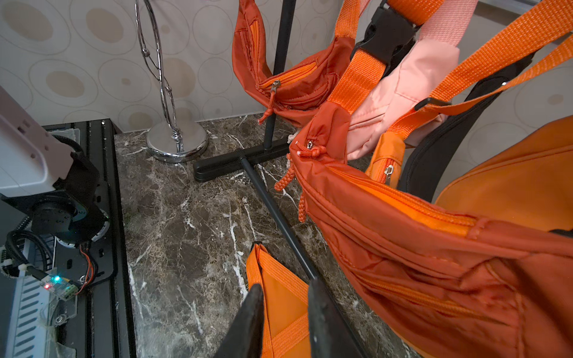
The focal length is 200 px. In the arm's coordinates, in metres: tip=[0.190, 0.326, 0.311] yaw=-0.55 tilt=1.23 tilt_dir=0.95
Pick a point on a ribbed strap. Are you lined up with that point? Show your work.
Ribbed strap: pixel (280, 274)
Going straight down, the gripper lands at: (246, 353)
Offset right in the image ~ 0.046 m
Offset up in the image ~ 0.102 m
Image right, in the arm's axes = (cos(yaw), sin(yaw)) = (cos(-0.55), sin(-0.55)) = (0.853, -0.523)
Image up, in the arm's axes = (-sin(yaw), cos(yaw)) = (0.523, 0.853)
Move = offset right * image right + offset up * image up = 0.046 * (0.853, -0.523) + 0.102 * (0.523, 0.853) = (0.093, 0.063) m
Target = tip + move = (0.190, 0.326) + (0.093, 0.063) = (0.283, 0.389) m
Distance to move = sqrt(0.093**2 + 0.063**2) = 0.112 m
Lined up (within 0.02 m)? 0.112 >= 0.02, so no
